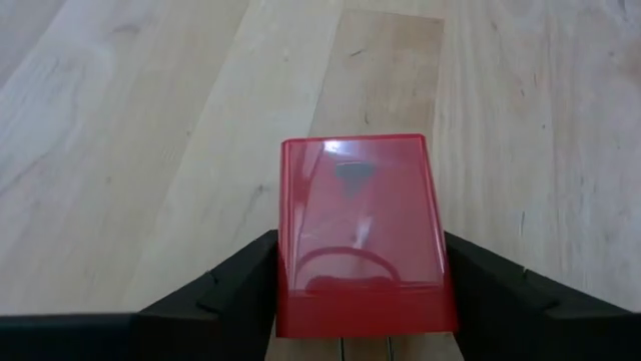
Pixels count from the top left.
- the red block at <362, 231> camera distance: 9 cm.
- the point at <500, 267> camera depth: 7 cm.
- depth at the point at <195, 259>: 12 cm.
- measured depth of the point at <234, 249>: 12 cm.
- distance between the point at <601, 110> and the red block at <362, 231>: 12 cm.
- the point at <225, 107> z-depth: 14 cm.
- the point at <601, 110> observed depth: 13 cm.
